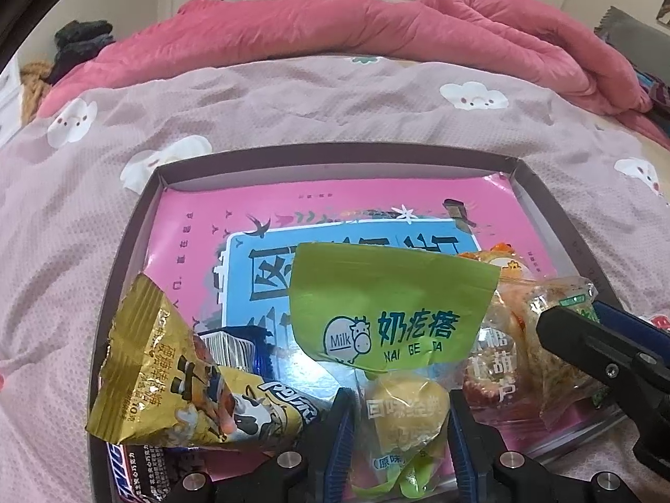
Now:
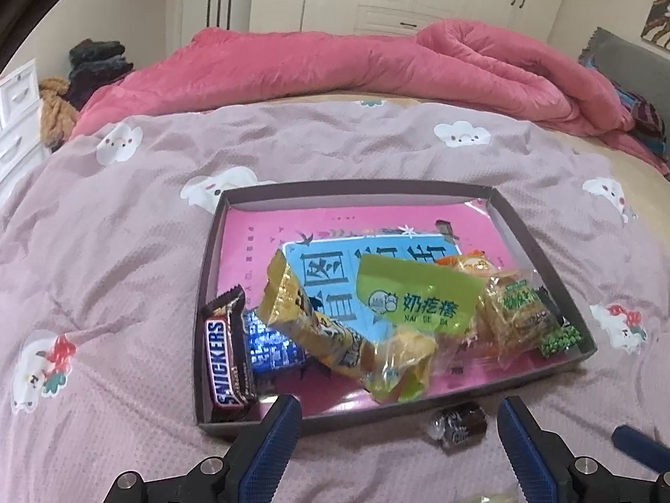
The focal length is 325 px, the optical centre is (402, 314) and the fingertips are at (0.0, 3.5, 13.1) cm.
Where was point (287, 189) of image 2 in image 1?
[241, 159]
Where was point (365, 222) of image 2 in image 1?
[346, 201]
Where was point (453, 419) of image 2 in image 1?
out of view
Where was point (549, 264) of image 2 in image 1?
[598, 267]
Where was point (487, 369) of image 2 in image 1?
[525, 434]
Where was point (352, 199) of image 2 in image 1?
[329, 170]
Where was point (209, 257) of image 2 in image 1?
[125, 258]
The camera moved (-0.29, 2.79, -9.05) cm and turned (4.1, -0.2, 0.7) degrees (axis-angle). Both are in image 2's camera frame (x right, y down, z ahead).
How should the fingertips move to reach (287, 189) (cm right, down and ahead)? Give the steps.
In image 1: (241, 159)
Lens distortion: too large to triangulate
Depth by eye ≈ 28.9 cm
Right of the camera ≈ -11.4 cm
Down from the camera ≈ -12.3 cm
From the fingertips = (right, down, depth) - fingertips = (-11.4, -12.3, 28.9) - (0.0, 3.5, 13.1) = (-11.4, -15.8, 15.8) cm
Between the fingers? no
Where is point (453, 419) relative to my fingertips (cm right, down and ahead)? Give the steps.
In image 1: out of view, so can't triangulate
Depth by eye ≈ 20.1 cm
Right of the camera ≈ 3.3 cm
Down from the camera ≈ 6.8 cm
From the fingertips = (right, down, depth) - fingertips = (3.3, 6.8, 20.1) - (0.0, 3.5, 13.1) = (3.3, 3.3, 7.0) cm
Between the fingers? no
